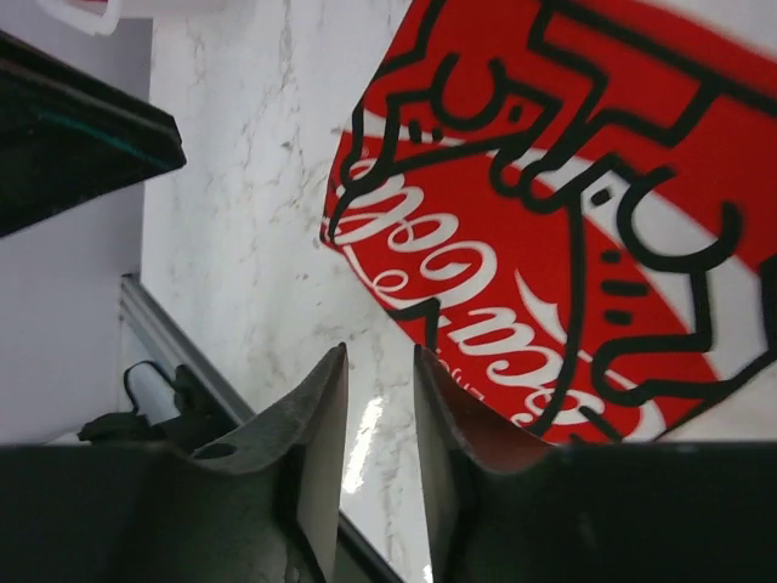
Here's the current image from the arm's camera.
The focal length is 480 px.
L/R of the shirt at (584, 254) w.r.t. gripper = right
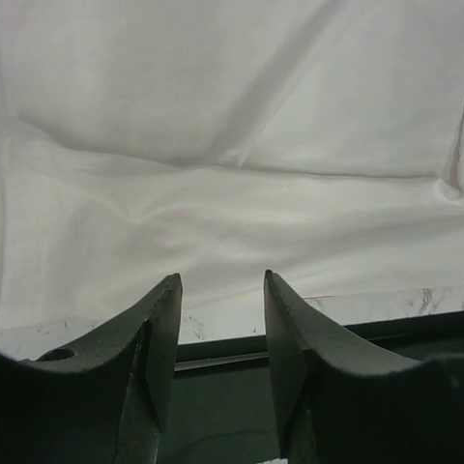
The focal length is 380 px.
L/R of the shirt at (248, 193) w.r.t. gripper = right
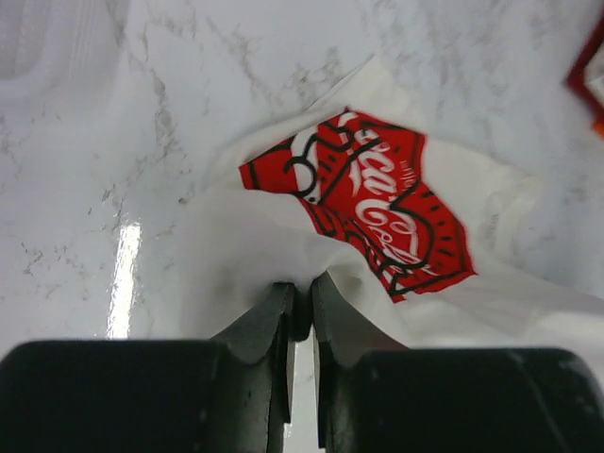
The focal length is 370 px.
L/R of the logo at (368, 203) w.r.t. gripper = right
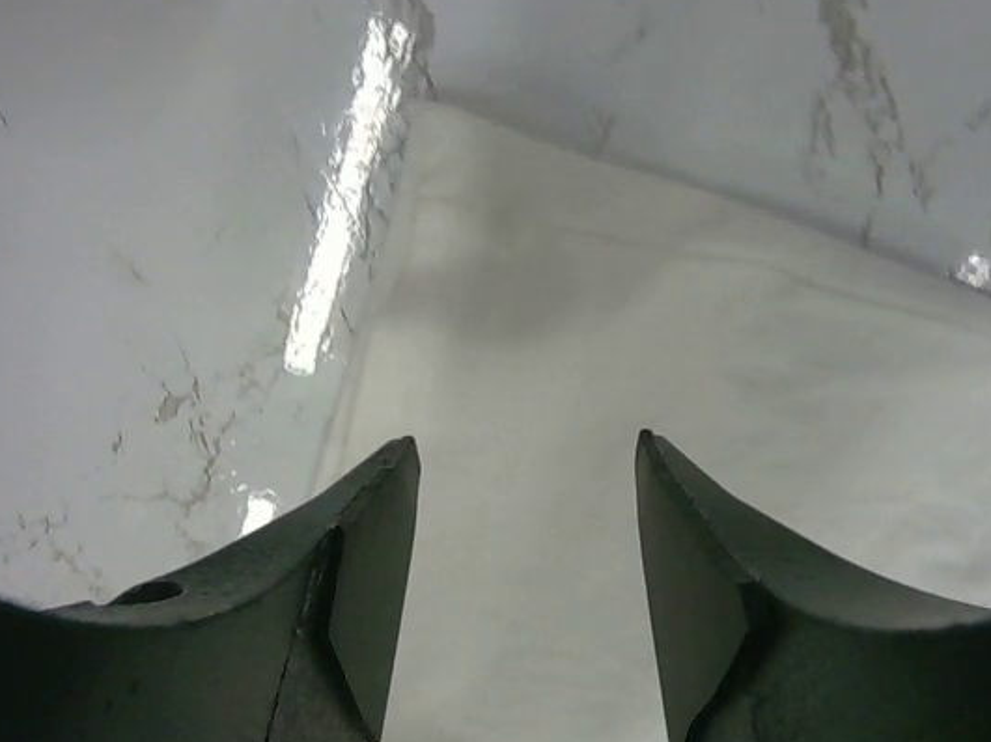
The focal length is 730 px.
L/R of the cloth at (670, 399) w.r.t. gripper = right
